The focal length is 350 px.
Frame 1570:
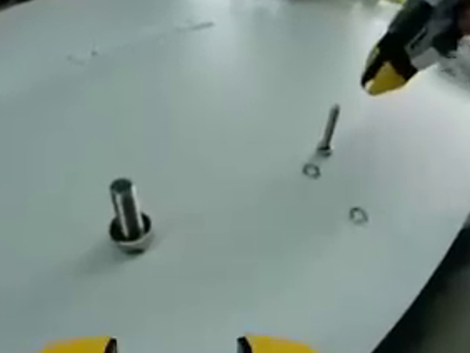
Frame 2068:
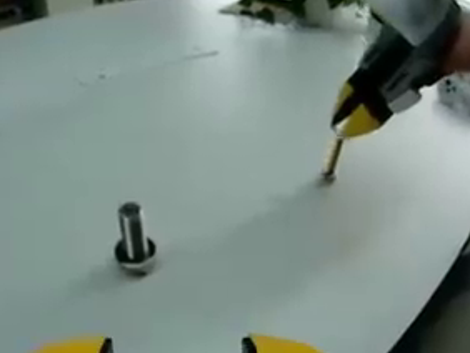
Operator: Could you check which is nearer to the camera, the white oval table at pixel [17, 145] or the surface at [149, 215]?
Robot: the surface at [149, 215]
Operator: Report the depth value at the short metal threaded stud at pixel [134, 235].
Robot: about 10.5 inches
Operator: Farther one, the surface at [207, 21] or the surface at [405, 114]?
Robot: the surface at [207, 21]
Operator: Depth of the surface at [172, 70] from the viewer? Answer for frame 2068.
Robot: about 24.3 inches
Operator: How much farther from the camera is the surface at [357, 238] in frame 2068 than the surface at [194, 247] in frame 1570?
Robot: 2.1 inches
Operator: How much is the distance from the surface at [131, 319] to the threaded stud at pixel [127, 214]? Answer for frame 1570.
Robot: about 3.2 inches
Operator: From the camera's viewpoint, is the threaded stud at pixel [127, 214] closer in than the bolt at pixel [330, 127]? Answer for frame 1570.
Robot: yes
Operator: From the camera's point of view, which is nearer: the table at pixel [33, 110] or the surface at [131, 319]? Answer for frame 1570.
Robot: the surface at [131, 319]
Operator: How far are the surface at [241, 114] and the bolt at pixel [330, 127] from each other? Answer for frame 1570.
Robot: about 4.8 inches
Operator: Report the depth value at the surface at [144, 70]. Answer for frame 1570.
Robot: about 20.3 inches
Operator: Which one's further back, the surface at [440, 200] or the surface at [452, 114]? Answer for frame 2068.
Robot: the surface at [452, 114]
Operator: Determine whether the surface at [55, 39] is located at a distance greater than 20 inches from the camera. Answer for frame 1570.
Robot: yes
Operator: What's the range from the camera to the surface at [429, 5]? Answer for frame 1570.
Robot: about 11.8 inches
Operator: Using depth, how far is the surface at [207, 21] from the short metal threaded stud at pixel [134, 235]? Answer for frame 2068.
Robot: about 31.1 inches
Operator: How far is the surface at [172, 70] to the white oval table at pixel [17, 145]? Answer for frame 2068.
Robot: about 12.3 inches
